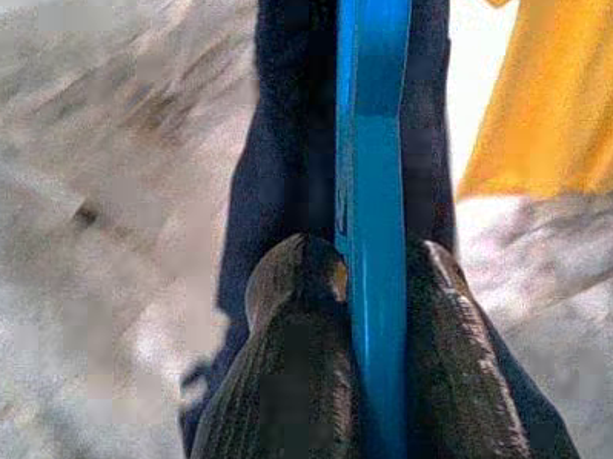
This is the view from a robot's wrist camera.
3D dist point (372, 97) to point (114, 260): 100.9 centimeters.
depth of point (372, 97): 7.5 centimeters.
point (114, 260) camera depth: 102.9 centimeters.
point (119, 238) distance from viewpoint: 106.1 centimeters.
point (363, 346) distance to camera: 6.6 centimeters.
